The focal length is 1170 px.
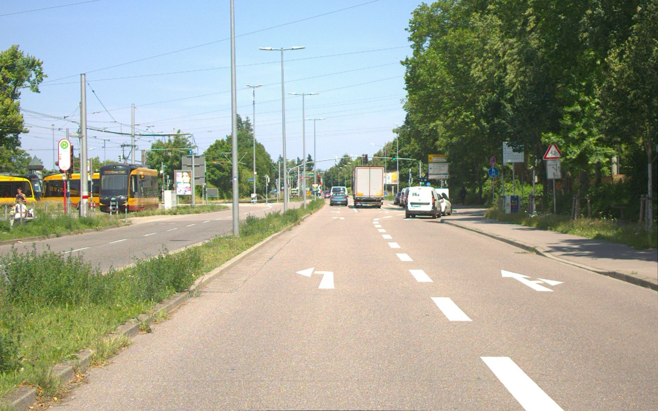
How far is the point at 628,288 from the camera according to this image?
749 inches

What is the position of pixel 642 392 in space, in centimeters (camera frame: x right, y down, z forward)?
(243, 146, 906)

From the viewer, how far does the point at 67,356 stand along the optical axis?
9604mm

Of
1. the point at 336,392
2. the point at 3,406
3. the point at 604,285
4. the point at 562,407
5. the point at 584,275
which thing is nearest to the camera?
the point at 3,406

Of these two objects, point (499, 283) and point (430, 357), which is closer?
point (430, 357)

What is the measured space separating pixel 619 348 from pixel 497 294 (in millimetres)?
6121

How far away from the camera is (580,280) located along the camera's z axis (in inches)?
817

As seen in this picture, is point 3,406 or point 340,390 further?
point 340,390

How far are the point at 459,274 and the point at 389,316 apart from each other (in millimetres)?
7482

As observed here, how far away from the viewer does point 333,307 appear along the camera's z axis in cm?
1541

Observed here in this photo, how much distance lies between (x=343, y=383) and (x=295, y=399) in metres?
0.82

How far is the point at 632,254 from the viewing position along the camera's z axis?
2760 centimetres

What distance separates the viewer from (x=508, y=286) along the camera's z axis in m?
19.1

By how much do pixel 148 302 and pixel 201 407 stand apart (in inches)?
239

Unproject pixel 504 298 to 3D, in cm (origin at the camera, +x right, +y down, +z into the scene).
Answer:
(256, 139, 1689)

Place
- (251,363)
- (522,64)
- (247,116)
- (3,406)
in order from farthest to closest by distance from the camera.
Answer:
(522,64), (247,116), (251,363), (3,406)

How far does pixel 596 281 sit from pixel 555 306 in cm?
524

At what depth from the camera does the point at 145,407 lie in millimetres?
8162

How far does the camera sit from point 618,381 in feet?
30.8

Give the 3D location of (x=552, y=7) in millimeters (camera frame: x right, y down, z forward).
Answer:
(10376, -8871, 53933)

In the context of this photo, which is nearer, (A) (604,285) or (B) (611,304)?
(B) (611,304)

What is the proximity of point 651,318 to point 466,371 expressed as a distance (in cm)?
527

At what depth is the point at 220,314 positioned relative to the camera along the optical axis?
14.4 metres
